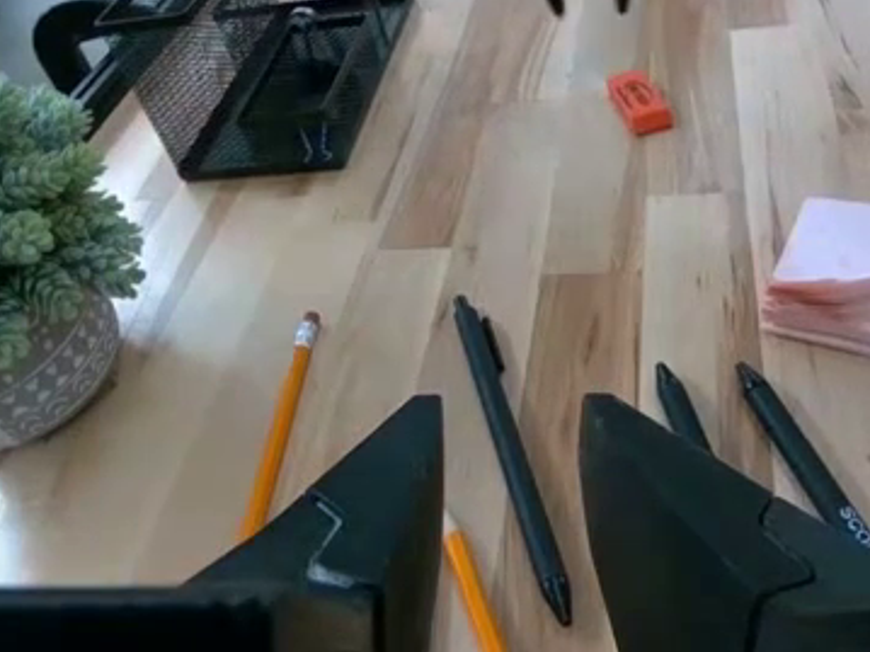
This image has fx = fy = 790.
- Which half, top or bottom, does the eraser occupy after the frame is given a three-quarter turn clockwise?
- Top
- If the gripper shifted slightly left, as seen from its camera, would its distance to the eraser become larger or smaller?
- Larger
